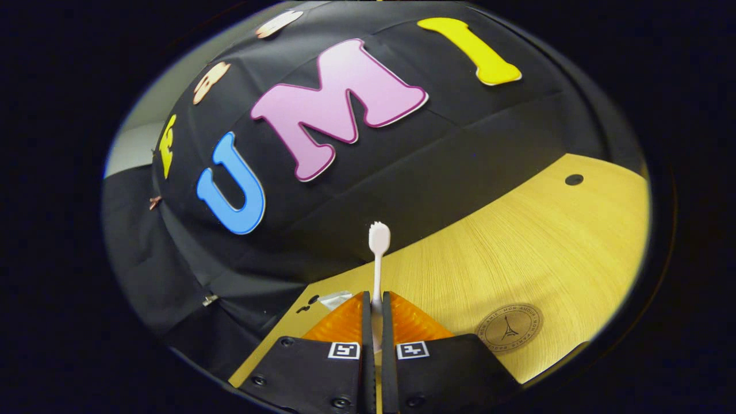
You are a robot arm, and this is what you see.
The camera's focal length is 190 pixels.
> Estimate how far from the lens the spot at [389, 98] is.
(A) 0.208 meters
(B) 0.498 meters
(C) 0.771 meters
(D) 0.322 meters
(D)
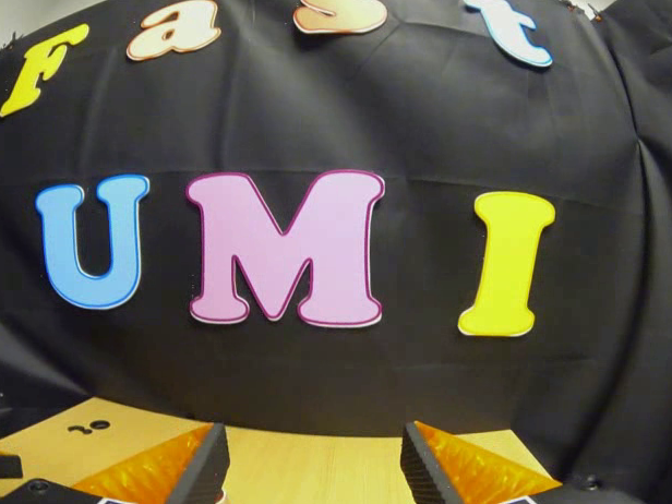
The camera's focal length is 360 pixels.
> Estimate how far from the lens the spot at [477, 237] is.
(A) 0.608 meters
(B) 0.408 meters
(A)
